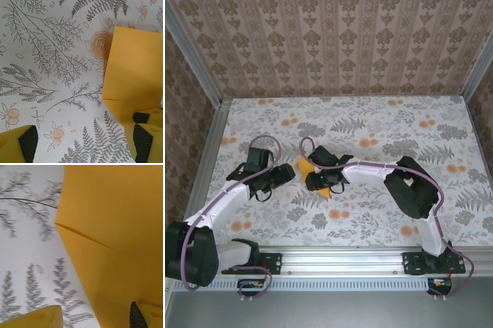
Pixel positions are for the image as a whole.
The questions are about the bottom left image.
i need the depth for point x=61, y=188 About 4 in
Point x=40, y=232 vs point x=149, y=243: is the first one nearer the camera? No
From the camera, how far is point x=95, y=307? About 4 in
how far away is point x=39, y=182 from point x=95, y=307 About 3 in
